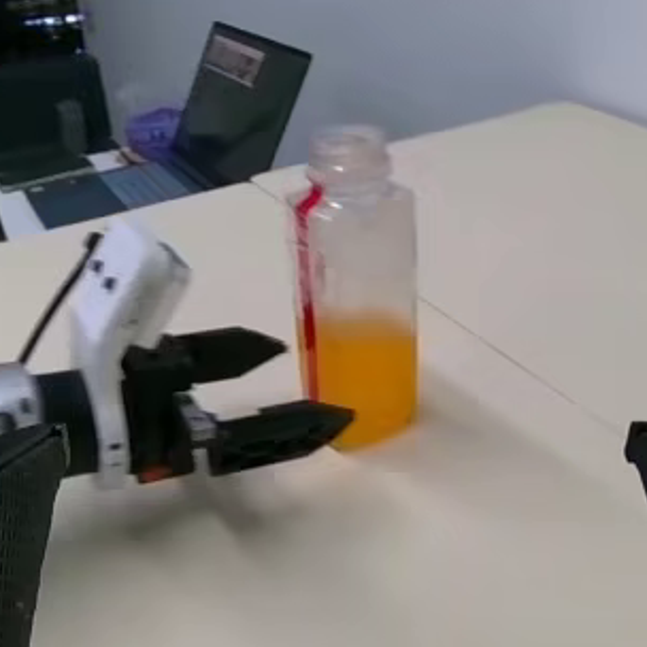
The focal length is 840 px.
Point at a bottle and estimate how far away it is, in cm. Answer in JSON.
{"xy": [356, 220], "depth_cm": 37.1}
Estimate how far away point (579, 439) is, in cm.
41.3
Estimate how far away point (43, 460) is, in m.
0.095
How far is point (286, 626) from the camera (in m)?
0.334
